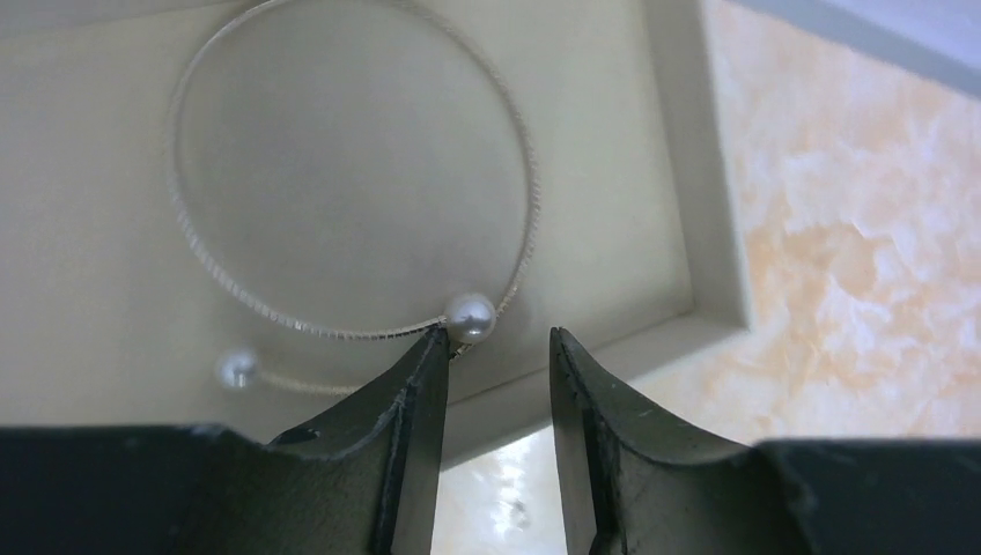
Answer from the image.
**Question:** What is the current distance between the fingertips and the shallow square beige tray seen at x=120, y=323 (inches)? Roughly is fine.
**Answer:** About 4 inches.

